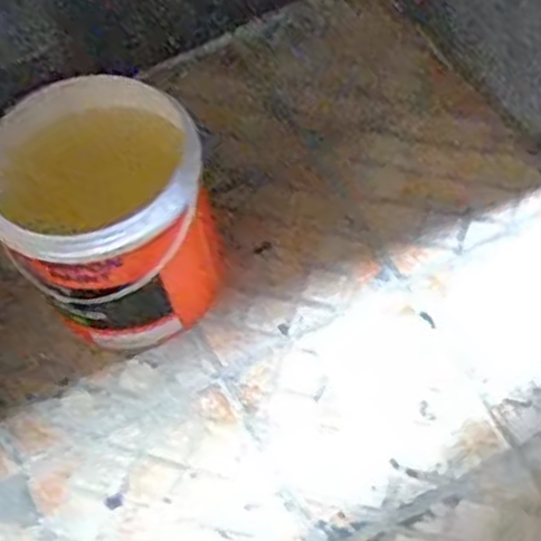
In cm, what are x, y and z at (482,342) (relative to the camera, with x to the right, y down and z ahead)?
(20.0, 6.8, 80.3)

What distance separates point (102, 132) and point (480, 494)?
492 mm

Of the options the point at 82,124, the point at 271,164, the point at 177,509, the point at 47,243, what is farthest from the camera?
the point at 271,164

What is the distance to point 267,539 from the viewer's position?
2.386ft

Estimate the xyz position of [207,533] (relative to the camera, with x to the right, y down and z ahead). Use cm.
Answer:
(-5.4, 22.5, 73.3)

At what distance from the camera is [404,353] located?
0.808 meters

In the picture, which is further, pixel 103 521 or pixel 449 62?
pixel 449 62

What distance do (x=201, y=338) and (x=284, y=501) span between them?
0.598 feet

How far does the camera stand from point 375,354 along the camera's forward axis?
0.811 metres

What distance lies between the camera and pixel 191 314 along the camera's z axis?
2.719ft

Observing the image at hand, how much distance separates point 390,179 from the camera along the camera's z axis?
94.7cm

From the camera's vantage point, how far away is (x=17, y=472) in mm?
790

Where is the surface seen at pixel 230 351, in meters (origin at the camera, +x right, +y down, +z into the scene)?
(-0.038, 0.078, 0.828)

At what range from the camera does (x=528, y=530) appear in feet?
2.319

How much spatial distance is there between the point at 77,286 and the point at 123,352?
123mm

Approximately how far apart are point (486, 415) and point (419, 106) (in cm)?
36.3

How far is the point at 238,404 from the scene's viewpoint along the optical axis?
0.799 metres

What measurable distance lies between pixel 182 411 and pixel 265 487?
11.0cm

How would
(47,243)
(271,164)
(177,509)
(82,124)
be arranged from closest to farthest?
(47,243)
(177,509)
(82,124)
(271,164)

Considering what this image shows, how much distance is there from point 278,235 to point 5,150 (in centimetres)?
28.0

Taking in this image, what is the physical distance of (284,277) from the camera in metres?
0.886

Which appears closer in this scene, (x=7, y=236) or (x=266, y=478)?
(x=7, y=236)

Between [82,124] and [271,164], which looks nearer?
[82,124]
